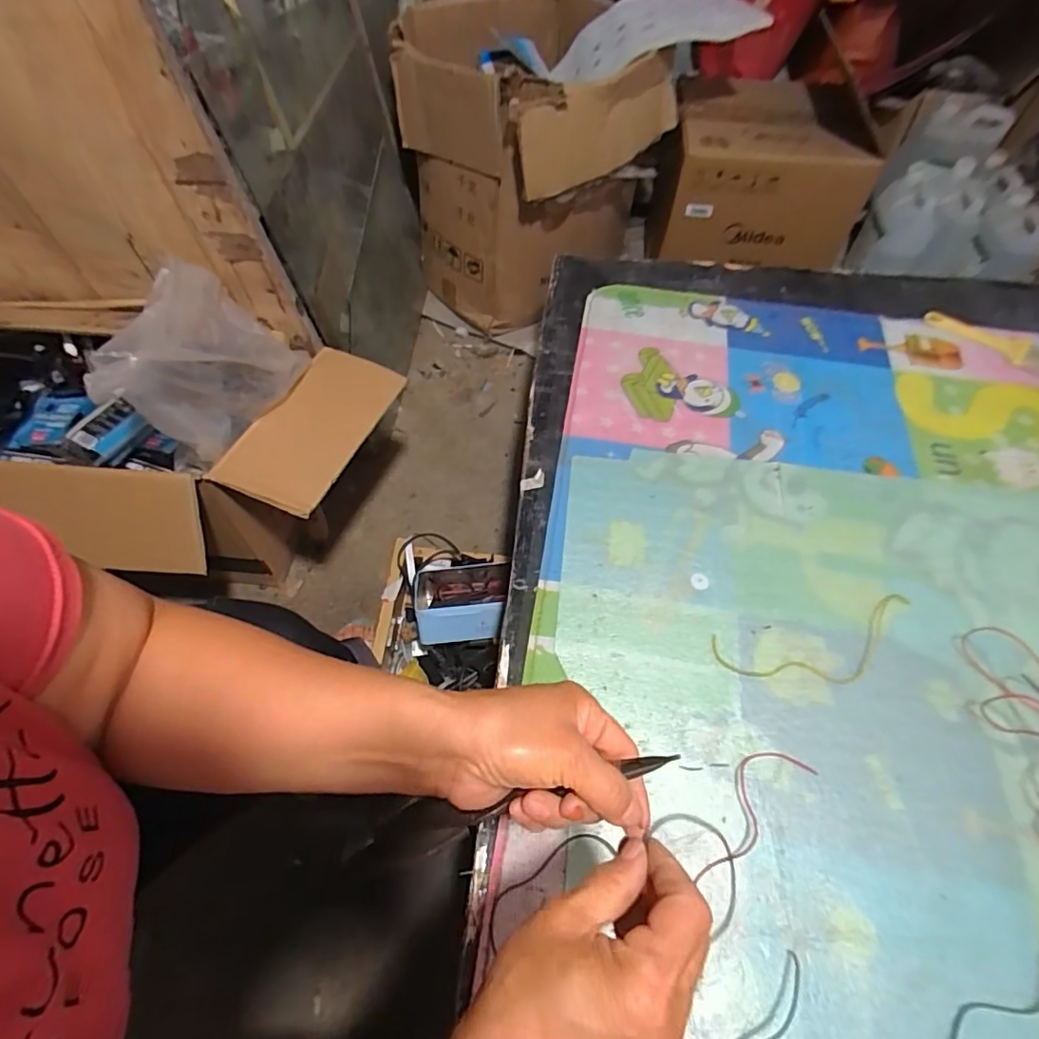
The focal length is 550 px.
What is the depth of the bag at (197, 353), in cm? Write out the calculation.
Edges: (154, 279), (292, 388)
Physical size ~ 20.1 cm
Size in pixels = sqrt((292 - 154)**2 + (388 - 279)**2) = 176 px
Depth = focal length * physical size / size in pixels = 550 * 20.1 / 176 = 62.8 cm
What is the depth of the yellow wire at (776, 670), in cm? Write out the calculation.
Edges: (711, 650), (908, 603)
Physical size ~ 20.3 cm
Size in pixels = sqrt((908 - 711)**2 + (650 - 603)**2) = 203 px
Depth = focal length * physical size / size in pixels = 550 * 20.3 / 203 = 55.0 cm
